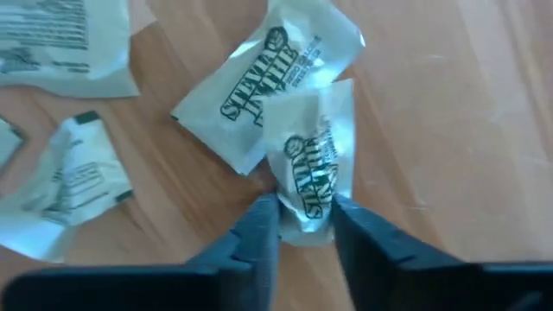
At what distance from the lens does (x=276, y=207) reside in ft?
0.311

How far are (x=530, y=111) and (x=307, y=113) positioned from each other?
8.0cm

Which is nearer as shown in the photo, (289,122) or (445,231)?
(289,122)

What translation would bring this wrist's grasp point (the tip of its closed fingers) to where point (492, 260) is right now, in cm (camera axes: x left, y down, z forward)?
(-7.7, 2.4, 0.5)

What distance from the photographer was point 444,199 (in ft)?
0.341

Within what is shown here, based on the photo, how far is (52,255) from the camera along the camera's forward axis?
9.6cm

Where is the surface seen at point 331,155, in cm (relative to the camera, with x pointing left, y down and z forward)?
(-1.6, -0.1, 8.8)

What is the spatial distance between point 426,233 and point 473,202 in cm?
2.0

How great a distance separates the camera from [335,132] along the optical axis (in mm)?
86

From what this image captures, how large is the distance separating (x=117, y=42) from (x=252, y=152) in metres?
0.052

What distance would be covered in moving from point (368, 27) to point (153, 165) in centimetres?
8.4

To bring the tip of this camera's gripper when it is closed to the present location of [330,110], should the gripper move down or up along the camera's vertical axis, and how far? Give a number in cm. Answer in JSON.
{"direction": "up", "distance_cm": 3.2}

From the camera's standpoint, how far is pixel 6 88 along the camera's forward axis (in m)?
0.082

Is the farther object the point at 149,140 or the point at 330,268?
the point at 330,268

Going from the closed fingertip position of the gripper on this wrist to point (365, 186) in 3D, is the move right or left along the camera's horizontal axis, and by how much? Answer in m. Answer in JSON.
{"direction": "right", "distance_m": 0.020}

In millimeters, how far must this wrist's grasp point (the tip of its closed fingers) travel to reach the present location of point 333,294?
42

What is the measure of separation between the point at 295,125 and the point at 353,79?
0.024 meters

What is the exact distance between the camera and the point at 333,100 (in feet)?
0.274

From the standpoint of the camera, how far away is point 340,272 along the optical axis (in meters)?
0.116

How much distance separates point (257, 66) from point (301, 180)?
0.123 feet

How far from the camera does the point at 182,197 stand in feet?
0.331

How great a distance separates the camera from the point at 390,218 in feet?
0.352

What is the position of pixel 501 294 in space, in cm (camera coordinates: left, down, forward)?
(-2.9, 1.8, 3.6)

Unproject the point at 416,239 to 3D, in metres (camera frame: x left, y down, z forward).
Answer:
(-0.034, 0.021, 0.069)
